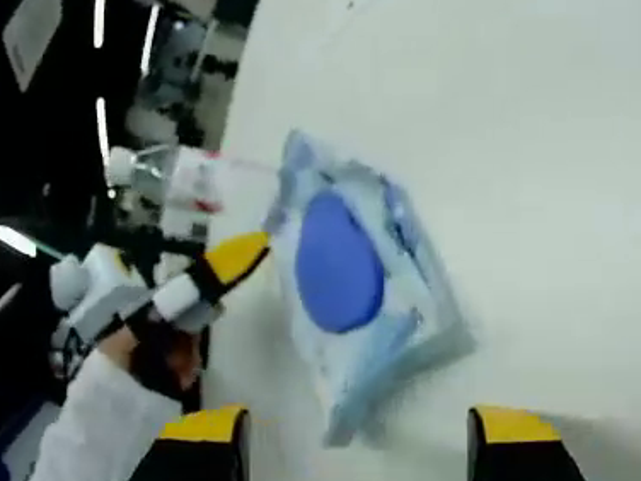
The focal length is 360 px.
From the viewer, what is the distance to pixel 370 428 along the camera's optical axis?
189mm

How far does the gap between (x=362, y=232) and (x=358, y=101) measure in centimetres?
11.1

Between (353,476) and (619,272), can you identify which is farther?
(353,476)

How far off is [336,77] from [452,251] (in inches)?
8.37

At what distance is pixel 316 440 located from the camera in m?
0.24

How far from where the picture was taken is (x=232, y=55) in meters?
3.69

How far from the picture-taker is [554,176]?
0.379ft

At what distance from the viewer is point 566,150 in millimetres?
111

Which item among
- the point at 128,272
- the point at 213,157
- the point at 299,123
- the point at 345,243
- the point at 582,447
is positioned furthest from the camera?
the point at 299,123

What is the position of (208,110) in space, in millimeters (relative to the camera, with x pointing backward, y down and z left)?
(-4367, -1700, 1477)

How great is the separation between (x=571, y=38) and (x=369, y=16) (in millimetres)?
204

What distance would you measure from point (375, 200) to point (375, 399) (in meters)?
0.11

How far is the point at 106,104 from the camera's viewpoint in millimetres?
4271

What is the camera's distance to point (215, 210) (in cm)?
32.1

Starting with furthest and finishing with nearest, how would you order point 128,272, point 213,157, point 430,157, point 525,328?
point 213,157
point 128,272
point 430,157
point 525,328

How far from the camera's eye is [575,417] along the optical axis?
91 mm

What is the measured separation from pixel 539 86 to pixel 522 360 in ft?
0.37

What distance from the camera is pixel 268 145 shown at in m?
0.44

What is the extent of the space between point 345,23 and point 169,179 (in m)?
0.22

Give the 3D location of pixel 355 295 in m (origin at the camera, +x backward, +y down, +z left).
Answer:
(-0.203, 0.031, -0.020)

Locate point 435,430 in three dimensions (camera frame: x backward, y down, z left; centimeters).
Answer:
(-14.7, 8.9, -5.3)

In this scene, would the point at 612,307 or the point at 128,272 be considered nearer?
the point at 612,307
